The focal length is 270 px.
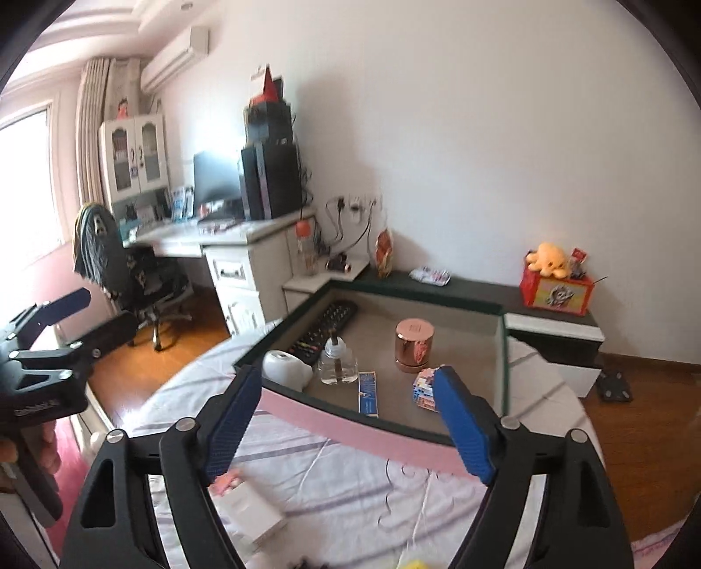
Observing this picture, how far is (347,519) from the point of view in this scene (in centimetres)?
17.1

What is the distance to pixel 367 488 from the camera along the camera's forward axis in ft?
0.65

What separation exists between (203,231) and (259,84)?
0.79 meters

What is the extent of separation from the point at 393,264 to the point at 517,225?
67.1 cm

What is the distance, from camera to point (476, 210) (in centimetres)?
109.3

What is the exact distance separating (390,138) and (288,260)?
767 millimetres

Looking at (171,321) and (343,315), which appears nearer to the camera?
(343,315)

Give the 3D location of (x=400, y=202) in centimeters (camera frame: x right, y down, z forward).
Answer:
(26.7, -47.0, 122.5)

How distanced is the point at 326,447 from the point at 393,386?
10.9 centimetres

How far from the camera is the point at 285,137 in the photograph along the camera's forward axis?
1.14 meters

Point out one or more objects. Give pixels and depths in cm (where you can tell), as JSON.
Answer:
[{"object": "copper-coloured canister", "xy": [414, 346], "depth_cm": 30.0}, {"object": "clear glass bottle", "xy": [336, 363]}, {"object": "narrow blue packet", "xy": [367, 393], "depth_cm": 28.7}]

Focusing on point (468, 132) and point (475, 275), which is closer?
point (468, 132)

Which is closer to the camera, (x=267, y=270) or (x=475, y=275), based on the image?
(x=267, y=270)

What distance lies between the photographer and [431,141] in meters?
1.02

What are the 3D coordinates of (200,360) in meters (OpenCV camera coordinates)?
(-0.223, 0.093, 0.369)

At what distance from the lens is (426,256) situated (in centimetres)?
130.2

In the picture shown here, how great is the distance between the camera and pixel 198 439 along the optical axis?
64 mm

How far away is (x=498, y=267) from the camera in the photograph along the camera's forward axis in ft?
3.82
